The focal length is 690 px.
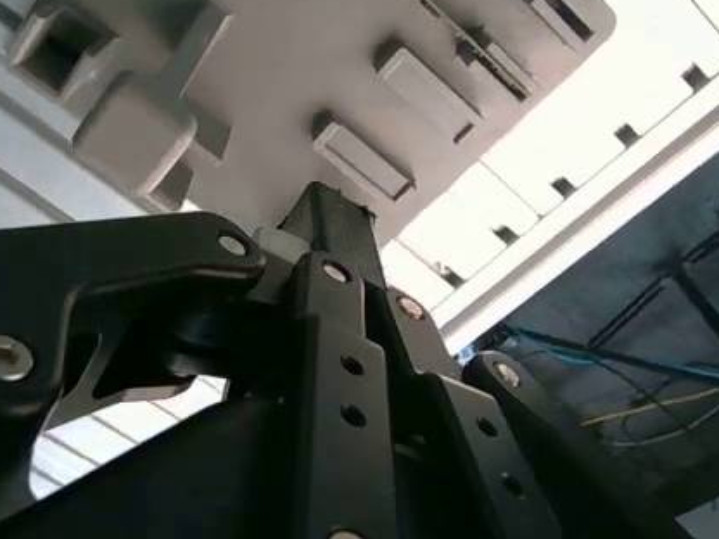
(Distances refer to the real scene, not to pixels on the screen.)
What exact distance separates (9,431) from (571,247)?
36.7 centimetres

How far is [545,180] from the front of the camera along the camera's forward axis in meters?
0.379

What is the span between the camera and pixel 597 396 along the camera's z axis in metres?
1.535

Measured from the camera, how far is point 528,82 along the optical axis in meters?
0.320

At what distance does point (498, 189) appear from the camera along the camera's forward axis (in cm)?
38.0

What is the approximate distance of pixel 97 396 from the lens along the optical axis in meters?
0.102

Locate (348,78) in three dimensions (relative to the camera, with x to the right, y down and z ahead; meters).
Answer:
(-0.006, -0.093, 0.333)

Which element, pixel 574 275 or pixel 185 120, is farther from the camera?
pixel 574 275

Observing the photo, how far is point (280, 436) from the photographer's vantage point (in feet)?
0.276

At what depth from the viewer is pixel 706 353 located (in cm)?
150.7

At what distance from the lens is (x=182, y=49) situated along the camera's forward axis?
0.796ft

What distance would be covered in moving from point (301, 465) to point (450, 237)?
1.075 ft

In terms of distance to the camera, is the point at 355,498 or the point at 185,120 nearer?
the point at 355,498

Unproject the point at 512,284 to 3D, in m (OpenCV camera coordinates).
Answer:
(0.089, 0.008, 0.414)

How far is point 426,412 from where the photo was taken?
0.104 meters

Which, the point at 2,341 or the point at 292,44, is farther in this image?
the point at 292,44

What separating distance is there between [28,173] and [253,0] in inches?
6.18

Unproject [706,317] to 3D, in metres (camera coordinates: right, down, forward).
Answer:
(0.636, 0.087, 1.338)

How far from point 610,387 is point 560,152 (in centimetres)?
126.9

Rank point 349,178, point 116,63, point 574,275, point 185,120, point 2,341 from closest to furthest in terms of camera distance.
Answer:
point 2,341, point 185,120, point 116,63, point 349,178, point 574,275

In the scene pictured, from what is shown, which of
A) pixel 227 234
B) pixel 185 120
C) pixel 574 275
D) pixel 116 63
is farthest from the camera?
pixel 574 275

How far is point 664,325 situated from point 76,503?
1542mm

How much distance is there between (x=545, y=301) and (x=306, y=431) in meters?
1.405
